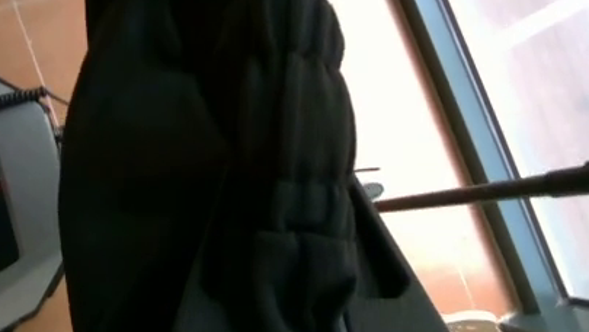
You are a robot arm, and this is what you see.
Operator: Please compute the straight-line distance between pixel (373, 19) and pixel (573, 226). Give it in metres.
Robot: 0.72 m
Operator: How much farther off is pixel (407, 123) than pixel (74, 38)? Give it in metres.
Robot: 0.22 m
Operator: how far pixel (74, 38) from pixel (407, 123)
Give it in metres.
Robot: 0.86 m
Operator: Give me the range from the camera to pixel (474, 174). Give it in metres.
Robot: 1.30 m
